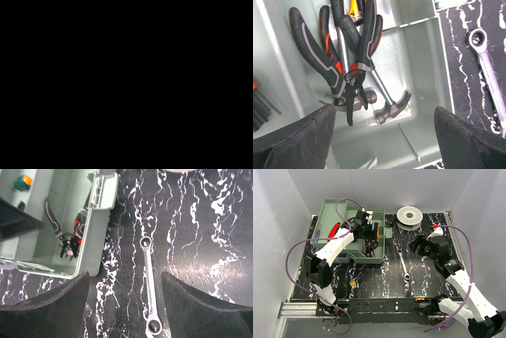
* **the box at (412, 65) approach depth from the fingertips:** 5.5 inches
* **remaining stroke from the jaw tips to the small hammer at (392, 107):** 3.7 inches
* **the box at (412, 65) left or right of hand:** right
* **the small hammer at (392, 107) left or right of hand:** right
